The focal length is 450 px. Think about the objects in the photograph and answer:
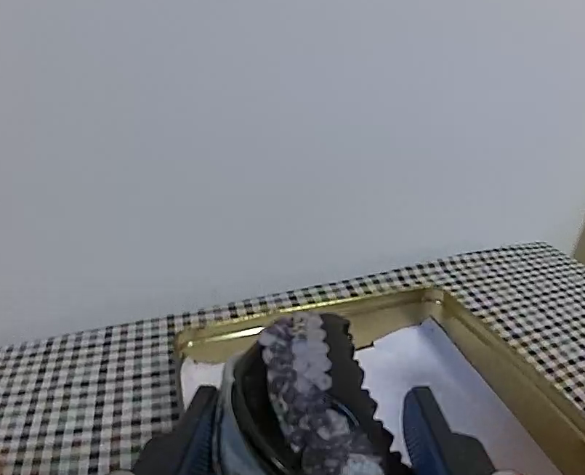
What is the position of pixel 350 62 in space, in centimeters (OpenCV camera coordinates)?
(5.0, -15.7, 38.2)

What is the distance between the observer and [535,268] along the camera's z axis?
1.540ft

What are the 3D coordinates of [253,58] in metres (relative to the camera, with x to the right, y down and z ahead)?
(-0.033, -0.151, 0.359)

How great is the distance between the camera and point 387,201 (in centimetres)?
45.6

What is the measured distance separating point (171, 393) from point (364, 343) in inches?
6.15

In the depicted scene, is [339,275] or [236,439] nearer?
[236,439]

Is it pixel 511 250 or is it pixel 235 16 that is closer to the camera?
pixel 235 16

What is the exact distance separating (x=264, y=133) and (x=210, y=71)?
0.241ft

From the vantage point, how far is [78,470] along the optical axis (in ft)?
0.80

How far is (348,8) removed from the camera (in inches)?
14.10

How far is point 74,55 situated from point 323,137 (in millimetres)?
232

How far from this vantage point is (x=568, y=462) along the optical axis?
0.726 feet

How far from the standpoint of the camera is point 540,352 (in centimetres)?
33.7

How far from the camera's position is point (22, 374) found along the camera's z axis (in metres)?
0.33

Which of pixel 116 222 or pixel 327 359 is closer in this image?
pixel 327 359

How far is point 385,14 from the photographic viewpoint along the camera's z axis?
36.8 centimetres

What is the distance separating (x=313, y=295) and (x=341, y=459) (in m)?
0.35

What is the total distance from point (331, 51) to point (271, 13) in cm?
6.3

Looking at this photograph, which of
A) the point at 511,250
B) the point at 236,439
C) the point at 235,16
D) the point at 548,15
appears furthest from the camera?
the point at 511,250

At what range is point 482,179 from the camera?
476 millimetres

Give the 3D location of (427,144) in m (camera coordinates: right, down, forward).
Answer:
(0.136, -0.096, 0.439)

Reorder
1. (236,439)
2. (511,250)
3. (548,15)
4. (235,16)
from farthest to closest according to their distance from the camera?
(511,250)
(548,15)
(235,16)
(236,439)

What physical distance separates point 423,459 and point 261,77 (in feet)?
1.11
